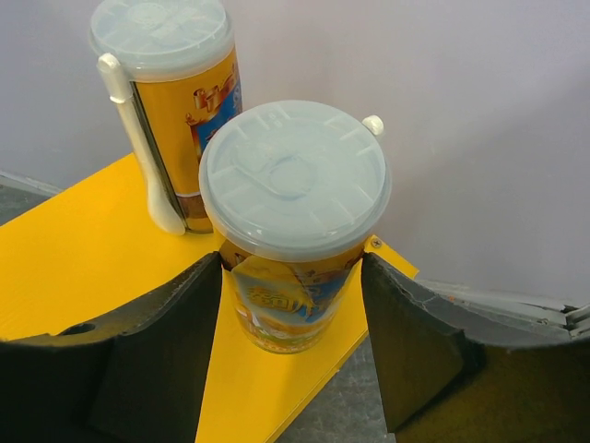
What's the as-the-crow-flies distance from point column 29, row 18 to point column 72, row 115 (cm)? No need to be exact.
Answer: I'd say 14 cm.
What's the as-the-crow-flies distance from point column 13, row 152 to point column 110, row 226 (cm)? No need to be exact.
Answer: I'd say 54 cm.
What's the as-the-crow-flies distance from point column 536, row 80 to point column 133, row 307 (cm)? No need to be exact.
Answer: I'd say 36 cm.
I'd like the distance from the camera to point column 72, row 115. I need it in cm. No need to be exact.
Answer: Roughly 50 cm.
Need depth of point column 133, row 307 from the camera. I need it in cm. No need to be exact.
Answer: Approximately 9 cm.
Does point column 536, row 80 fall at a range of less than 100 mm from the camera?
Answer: no
